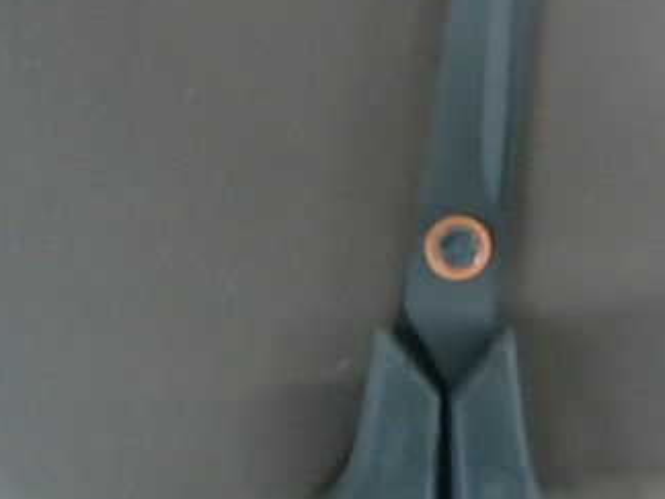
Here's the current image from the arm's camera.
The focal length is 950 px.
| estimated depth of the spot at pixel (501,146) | 15.9 centimeters |
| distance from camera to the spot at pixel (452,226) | 15.8 centimeters |
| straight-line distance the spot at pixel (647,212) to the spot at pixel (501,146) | 2.8 centimeters |
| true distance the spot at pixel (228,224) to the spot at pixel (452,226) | 3.9 centimeters |
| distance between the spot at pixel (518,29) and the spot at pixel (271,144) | 4.5 centimeters |
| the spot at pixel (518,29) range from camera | 15.7 centimeters |
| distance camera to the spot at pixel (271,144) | 16.2 centimeters |
